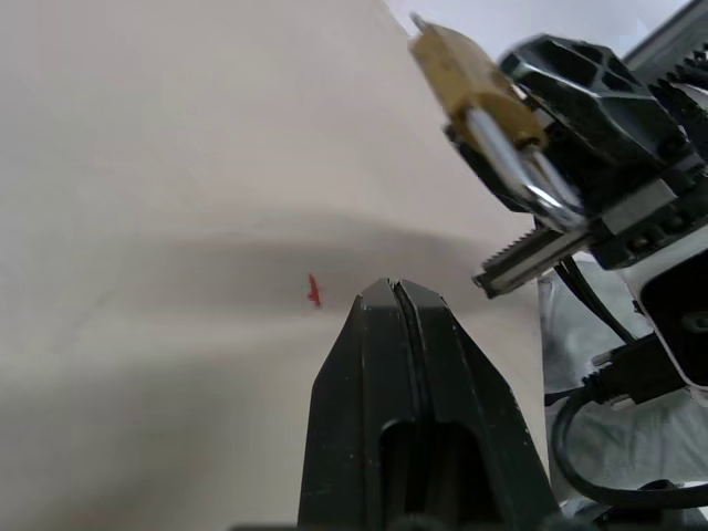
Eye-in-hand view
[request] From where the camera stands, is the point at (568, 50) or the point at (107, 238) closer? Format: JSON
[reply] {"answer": "point at (568, 50)"}
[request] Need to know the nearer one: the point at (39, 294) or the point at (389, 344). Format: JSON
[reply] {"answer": "point at (389, 344)"}
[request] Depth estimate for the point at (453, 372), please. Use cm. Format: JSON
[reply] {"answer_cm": 6.5}
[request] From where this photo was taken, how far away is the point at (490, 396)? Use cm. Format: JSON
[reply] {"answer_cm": 6.4}
